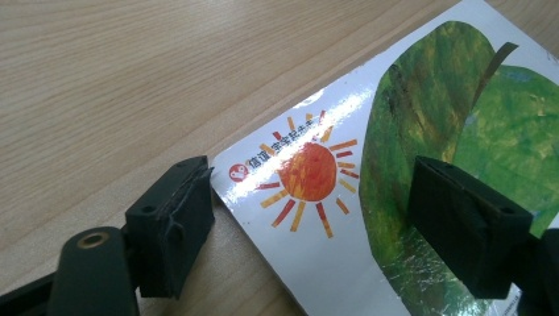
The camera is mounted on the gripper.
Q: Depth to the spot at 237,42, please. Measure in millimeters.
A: 141mm
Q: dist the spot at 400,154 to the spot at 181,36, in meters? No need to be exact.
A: 0.11m
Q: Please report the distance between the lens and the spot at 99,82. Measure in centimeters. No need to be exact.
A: 12cm
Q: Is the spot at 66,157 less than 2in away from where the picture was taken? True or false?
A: False
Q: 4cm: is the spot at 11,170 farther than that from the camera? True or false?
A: True
